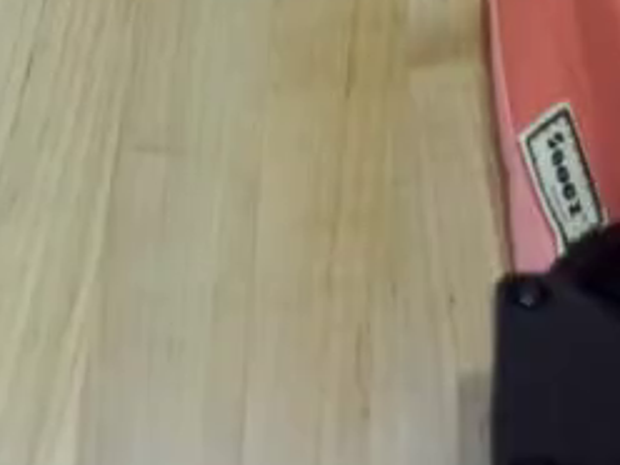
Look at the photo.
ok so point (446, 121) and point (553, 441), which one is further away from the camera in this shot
Point (446, 121)

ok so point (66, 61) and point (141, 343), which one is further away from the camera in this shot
Point (66, 61)

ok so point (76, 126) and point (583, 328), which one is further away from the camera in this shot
Point (76, 126)

